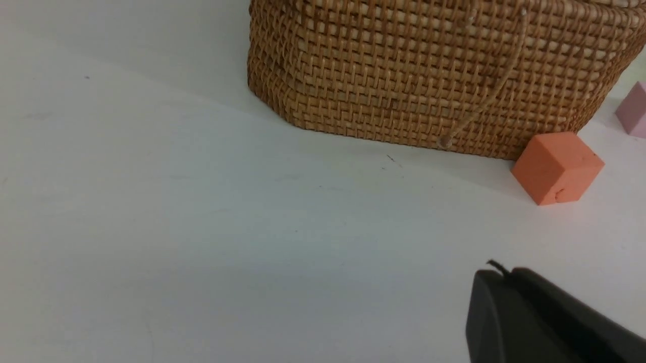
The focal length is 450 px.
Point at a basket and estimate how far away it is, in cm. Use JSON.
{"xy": [461, 76], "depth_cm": 27.2}
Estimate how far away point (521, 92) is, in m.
0.276
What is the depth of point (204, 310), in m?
0.206
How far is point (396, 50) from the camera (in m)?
0.263
